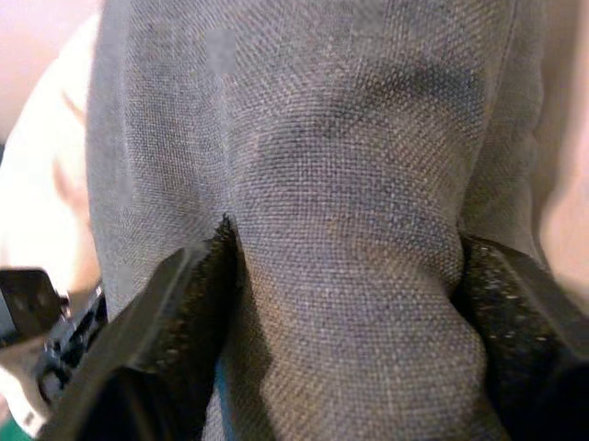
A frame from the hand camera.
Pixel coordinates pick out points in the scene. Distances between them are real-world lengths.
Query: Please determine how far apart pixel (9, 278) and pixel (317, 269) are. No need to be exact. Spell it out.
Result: seven inches
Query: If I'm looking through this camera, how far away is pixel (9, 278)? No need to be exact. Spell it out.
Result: seven inches
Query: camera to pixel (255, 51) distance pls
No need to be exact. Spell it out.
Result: three inches
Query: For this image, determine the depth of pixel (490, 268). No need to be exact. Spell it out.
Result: three inches
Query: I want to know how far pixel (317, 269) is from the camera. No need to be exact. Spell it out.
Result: three inches
